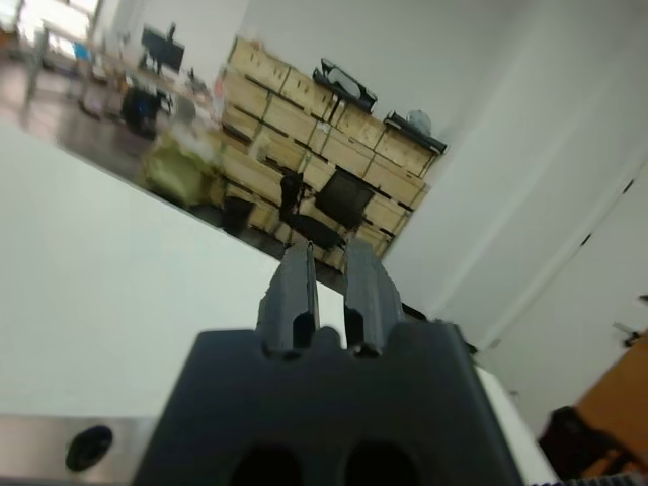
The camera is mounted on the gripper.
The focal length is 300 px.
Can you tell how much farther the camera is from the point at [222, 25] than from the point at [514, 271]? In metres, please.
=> 0.5 m
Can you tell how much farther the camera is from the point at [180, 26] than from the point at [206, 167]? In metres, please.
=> 0.9 m
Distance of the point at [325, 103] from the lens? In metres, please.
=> 2.6 m
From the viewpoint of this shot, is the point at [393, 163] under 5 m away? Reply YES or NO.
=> YES
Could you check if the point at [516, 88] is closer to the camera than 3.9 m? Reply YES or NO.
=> YES
